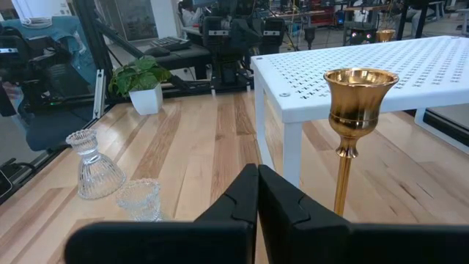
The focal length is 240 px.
- what side of the gold holder at x=360, y=85 is the gripper on, horizontally speaking, in this image?
A) right B) left
- B)
- When the white perforated board at x=429, y=61 is moved over to the gold holder at x=360, y=85, does it end up farther from the camera or closer to it?
A) closer B) farther
- A)
- Which direction, right or left, takes the gripper farther from the white perforated board at x=429, y=61?
A) right B) left
- B)
- Should the gripper go down or up in the frame to widen its gap from the white perforated board at x=429, y=61?
A) up B) down
- B)
